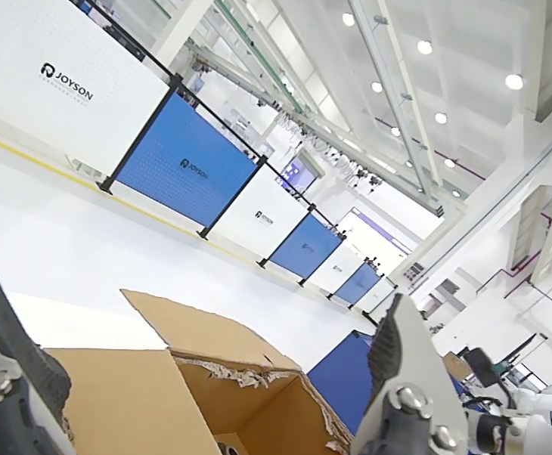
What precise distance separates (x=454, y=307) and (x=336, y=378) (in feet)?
35.191

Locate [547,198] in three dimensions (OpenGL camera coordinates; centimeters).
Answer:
(643.1, 66.7, -974.0)

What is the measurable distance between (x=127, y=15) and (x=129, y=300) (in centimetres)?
1075.0

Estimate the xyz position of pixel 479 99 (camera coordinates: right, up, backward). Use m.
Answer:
(4.024, 2.537, -8.294)

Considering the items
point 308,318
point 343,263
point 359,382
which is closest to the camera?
point 359,382

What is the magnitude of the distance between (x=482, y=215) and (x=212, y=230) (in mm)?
5560

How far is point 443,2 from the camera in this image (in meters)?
6.735

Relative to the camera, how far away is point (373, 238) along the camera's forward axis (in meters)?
9.516

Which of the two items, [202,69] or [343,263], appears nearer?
[343,263]

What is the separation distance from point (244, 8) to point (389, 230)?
590.0cm

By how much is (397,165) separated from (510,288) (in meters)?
4.859

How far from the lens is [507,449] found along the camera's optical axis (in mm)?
497

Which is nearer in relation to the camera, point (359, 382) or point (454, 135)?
point (359, 382)

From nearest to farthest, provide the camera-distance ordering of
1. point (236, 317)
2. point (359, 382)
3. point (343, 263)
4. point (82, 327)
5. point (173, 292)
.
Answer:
point (82, 327), point (359, 382), point (173, 292), point (236, 317), point (343, 263)

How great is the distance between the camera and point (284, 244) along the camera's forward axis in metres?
5.411

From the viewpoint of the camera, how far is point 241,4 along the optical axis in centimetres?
793.9

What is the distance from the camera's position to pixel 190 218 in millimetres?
3914

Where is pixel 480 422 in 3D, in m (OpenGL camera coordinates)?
(0.296, -0.278, -0.531)

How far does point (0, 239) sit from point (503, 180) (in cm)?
813.8

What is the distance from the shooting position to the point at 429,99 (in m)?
9.426

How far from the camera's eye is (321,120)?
31.302 ft

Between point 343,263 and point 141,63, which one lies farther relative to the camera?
point 343,263

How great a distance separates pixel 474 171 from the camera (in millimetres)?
10157
